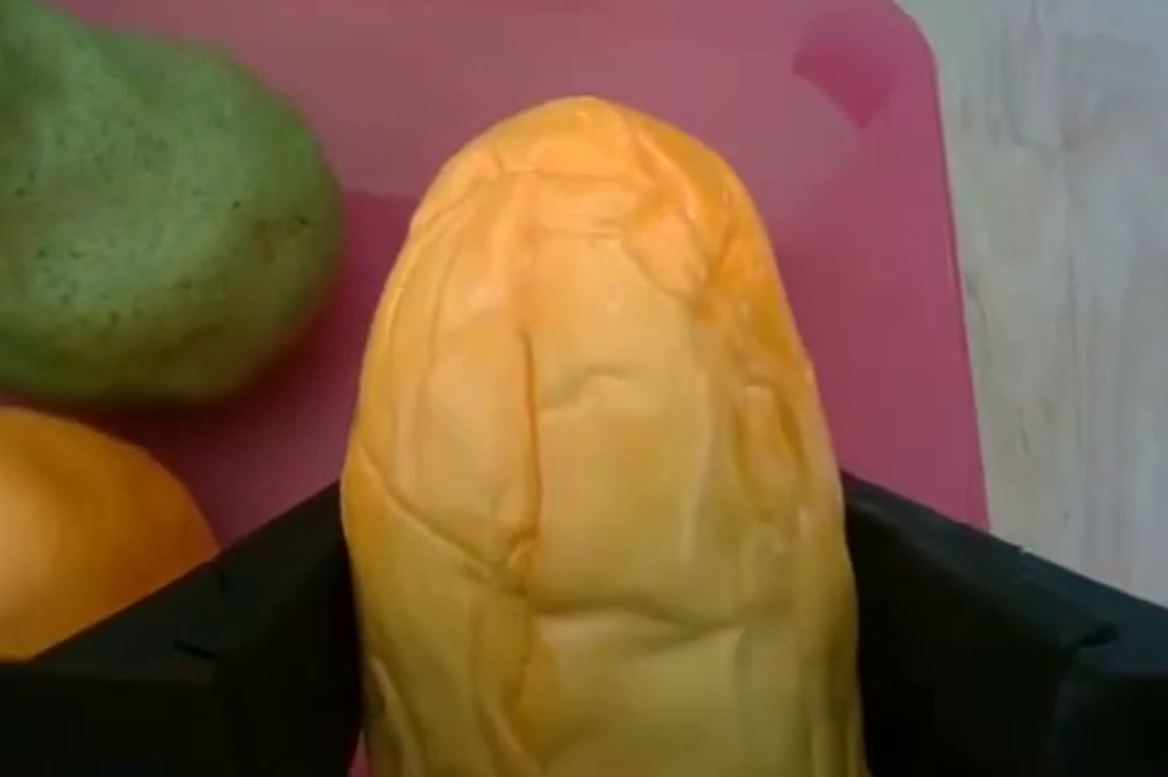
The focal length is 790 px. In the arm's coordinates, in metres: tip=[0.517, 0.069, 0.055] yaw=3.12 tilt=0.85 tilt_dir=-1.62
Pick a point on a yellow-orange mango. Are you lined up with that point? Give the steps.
Yellow-orange mango: pixel (590, 460)
Where the gripper would land if it went straight down: (583, 484)
Error right in the image ≈ -0.004 m
Error up in the image ≈ -0.010 m, after correcting for the viewing angle (in raw pixels, the point is above the landing spot)
Image right, in the arm's axes = (cos(yaw), sin(yaw)) = (cos(3.12), sin(3.12)) = (-1.000, 0.022)
Image up, in the arm's axes = (-sin(yaw), cos(yaw)) = (-0.022, -1.000)
Move = error right × image right + error up × image up = -0.004 × (-1.000, 0.022) + (-0.010) × (-0.022, -1.000) = (0.004, 0.010) m
New position = tip + move = (0.517, 0.069) + (0.004, 0.010) = (0.521, 0.079) m
Length of the move = √(0.004² + 0.010²) = 0.011 m
Lined up (within 0.02 m)? 0.011 < 0.02, so yes
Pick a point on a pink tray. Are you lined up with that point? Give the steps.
Pink tray: pixel (871, 72)
Where the gripper would land if it went straight down: (583, 484)
Error right in the image ≈ 0.086 m
Error up in the image ≈ 0.127 m
Image right, in the arm's axes = (cos(yaw), sin(yaw)) = (cos(3.12), sin(3.12)) = (-1.000, 0.022)
Image up, in the arm's axes = (-sin(yaw), cos(yaw)) = (-0.022, -1.000)
Move = error right × image right + error up × image up = 0.086 × (-1.000, 0.022) + 0.127 × (-0.022, -1.000) = (-0.089, -0.125) m
New position = tip + move = (0.517, 0.069) + (-0.089, -0.125) = (0.428, -0.056) m
Length of the move = √((-0.089)² + (-0.125)²) = 0.153 m
Lined up (within 0.02 m)? 0.153 ≥ 0.02, so no
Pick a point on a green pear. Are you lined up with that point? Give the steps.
Green pear: pixel (40, 191)
Where the gripper would land if it went straight down: (583, 484)
Error right in the image ≈ -0.078 m
Error up in the image ≈ 0.038 m
Image right, in the arm's axes = (cos(yaw), sin(yaw)) = (cos(3.12), sin(3.12)) = (-1.000, 0.022)
Image up, in the arm's axes = (-sin(yaw), cos(yaw)) = (-0.022, -1.000)
Move = error right × image right + error up × image up = -0.078 × (-1.000, 0.022) + 0.038 × (-0.022, -1.000) = (0.077, -0.040) m
New position = tip + move = (0.517, 0.069) + (0.077, -0.040) = (0.594, 0.029) m
Length of the move = √(0.077² + (-0.040)²) = 0.087 m
Lined up (within 0.02 m)? 0.087 ≥ 0.02, so no
